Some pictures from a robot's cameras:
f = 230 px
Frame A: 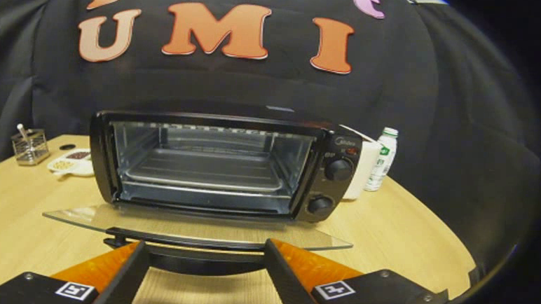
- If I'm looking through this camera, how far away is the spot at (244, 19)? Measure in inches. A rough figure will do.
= 25
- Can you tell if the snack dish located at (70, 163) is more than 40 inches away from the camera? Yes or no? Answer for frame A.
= no
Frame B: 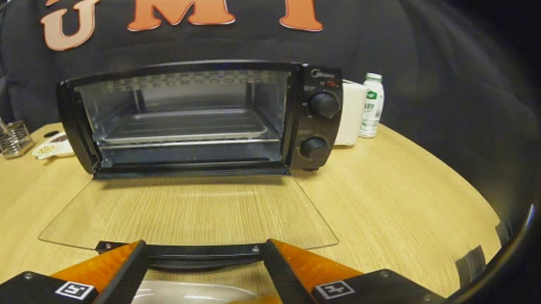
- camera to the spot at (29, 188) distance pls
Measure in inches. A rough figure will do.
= 8
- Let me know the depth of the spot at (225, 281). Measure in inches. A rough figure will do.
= 6
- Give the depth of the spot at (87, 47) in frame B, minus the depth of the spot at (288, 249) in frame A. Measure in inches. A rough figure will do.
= 15
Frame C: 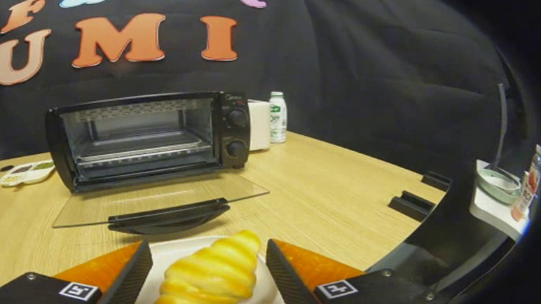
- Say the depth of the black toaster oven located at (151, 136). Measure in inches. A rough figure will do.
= 18
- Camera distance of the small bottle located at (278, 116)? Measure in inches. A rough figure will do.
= 25
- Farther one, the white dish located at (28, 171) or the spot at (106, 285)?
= white dish located at (28, 171)
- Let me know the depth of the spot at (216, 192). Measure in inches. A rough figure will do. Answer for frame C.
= 14
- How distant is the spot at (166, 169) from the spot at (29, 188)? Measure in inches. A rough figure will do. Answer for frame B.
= 11
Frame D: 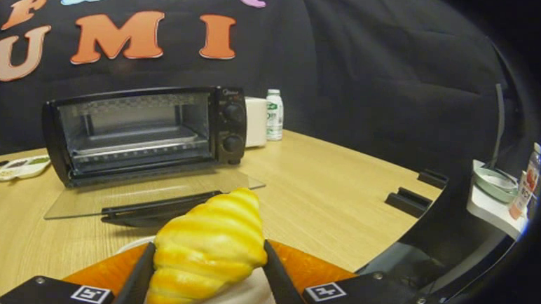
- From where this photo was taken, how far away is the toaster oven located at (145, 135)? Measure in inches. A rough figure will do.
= 17
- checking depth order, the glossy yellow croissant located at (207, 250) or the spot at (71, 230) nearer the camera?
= glossy yellow croissant located at (207, 250)
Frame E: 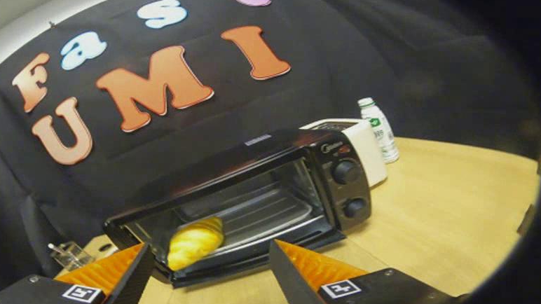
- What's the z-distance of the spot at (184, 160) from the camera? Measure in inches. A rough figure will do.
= 28
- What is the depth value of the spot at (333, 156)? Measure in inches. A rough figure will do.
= 10
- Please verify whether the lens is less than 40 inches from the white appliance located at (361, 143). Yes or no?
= yes
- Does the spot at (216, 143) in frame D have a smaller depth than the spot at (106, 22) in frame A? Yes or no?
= yes
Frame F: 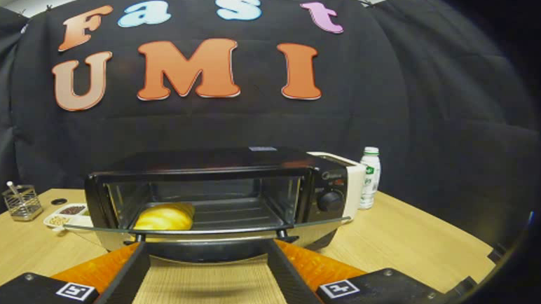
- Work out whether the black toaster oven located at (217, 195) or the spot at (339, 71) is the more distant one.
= spot at (339, 71)
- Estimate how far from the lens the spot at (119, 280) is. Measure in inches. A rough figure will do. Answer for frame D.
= 3
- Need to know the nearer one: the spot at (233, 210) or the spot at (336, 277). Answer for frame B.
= spot at (336, 277)
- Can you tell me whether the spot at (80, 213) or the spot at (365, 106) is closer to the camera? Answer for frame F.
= spot at (80, 213)
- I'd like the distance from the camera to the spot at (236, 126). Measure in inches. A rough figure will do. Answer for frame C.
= 15
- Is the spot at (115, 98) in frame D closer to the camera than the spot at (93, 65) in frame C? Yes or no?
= yes
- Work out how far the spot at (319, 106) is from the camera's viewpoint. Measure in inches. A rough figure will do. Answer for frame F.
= 33
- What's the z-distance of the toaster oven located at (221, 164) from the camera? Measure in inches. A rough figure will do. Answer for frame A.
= 15
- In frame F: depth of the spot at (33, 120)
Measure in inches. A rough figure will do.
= 21
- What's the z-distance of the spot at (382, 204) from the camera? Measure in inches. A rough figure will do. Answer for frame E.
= 13
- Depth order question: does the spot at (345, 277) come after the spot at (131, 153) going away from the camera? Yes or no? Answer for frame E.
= no
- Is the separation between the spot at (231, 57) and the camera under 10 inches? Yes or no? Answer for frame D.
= no
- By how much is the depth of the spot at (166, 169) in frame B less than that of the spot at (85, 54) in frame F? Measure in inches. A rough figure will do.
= 12
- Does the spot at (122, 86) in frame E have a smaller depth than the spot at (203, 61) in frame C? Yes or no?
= yes
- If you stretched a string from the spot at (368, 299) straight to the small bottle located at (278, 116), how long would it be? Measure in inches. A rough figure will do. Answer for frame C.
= 24
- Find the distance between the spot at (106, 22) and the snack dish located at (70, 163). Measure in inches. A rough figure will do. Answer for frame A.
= 26
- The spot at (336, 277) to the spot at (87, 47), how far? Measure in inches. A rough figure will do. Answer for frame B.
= 37
